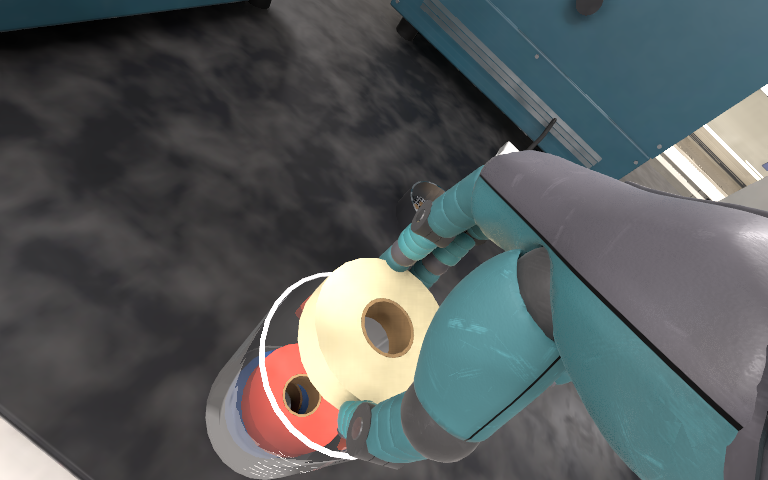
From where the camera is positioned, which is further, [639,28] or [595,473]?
[639,28]

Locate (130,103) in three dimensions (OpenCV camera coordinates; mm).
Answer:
(-228, -123, 343)

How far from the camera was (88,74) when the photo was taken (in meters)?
0.336

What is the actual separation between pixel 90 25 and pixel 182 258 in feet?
0.856

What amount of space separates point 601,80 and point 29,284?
74.5 centimetres

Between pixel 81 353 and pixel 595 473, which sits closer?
pixel 81 353

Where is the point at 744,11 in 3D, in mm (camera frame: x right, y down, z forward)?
(480, -304, 508)

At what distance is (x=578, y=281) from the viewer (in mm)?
66

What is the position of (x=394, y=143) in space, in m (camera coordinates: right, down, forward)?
(0.015, -0.135, 0.534)

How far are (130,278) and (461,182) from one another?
0.248 m

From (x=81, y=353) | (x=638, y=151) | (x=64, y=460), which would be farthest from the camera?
(x=638, y=151)

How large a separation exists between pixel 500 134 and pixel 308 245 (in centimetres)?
52.9

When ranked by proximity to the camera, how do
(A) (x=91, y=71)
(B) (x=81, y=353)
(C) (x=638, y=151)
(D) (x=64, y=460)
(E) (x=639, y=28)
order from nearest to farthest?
1. (D) (x=64, y=460)
2. (B) (x=81, y=353)
3. (A) (x=91, y=71)
4. (E) (x=639, y=28)
5. (C) (x=638, y=151)

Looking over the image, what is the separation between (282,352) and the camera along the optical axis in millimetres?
256

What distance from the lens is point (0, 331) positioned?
219 millimetres

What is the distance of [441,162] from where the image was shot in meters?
0.574

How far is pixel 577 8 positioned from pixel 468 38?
0.173m

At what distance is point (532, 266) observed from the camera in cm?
8.0

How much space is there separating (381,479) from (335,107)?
421 millimetres

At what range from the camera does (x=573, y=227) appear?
0.074 metres

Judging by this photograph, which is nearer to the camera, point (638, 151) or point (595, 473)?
point (595, 473)

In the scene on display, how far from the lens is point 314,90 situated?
1.639ft

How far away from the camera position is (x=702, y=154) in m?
3.617
